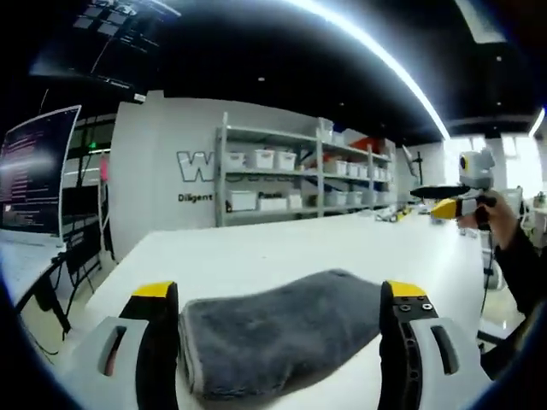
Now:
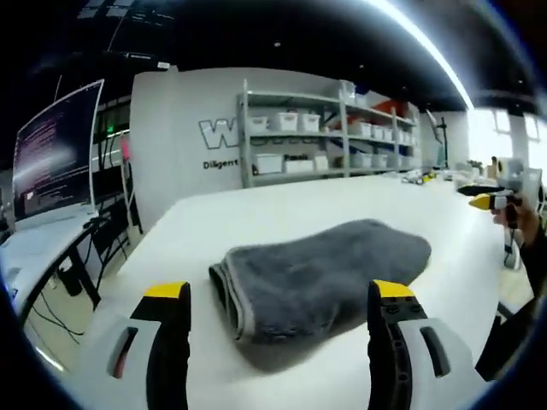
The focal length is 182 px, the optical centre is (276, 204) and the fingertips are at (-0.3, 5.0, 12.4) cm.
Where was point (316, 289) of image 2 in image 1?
[272, 348]
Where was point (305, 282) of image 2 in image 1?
[262, 340]
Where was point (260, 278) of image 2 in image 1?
[216, 334]
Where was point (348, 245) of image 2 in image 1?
[312, 300]
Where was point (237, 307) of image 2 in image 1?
[188, 365]
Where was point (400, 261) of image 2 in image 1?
[365, 317]
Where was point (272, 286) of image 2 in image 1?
[227, 344]
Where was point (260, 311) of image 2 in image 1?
[210, 370]
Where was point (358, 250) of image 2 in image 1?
[323, 306]
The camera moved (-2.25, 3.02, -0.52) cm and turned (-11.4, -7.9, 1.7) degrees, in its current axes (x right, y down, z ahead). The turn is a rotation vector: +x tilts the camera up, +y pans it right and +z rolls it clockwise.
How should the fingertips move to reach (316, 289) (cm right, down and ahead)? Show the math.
Same point in image 1: (272, 348)
Lens distortion: too large to triangulate
Depth: about 18.0 cm
Right of the camera: about 4.4 cm
Down from the camera: about 9.3 cm
From the fingertips = (right, down, depth) - fingertips = (4.4, 9.3, 18.0) - (-0.3, 5.0, 12.4) = (4.7, 4.3, 5.6) cm
Between the fingers? no
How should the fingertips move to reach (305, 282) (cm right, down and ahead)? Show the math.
Same point in image 1: (262, 340)
Lens distortion: too large to triangulate
Depth: about 19.8 cm
Right of the camera: about 3.4 cm
Down from the camera: about 9.2 cm
From the fingertips = (right, down, depth) - fingertips = (3.4, 9.2, 19.8) - (-0.3, 5.0, 12.4) = (3.7, 4.2, 7.4) cm
Between the fingers? no
